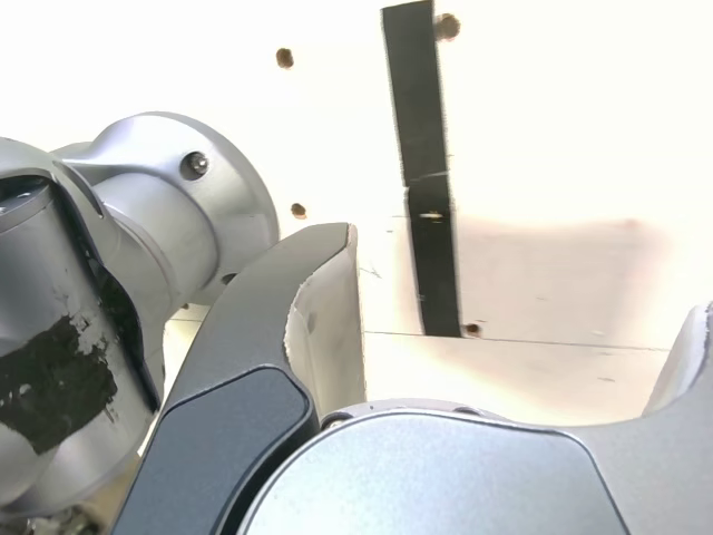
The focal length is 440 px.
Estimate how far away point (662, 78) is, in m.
0.142
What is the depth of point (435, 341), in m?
0.229
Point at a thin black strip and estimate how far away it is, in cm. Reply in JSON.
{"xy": [409, 36], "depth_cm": 15.7}
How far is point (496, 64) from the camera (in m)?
0.154
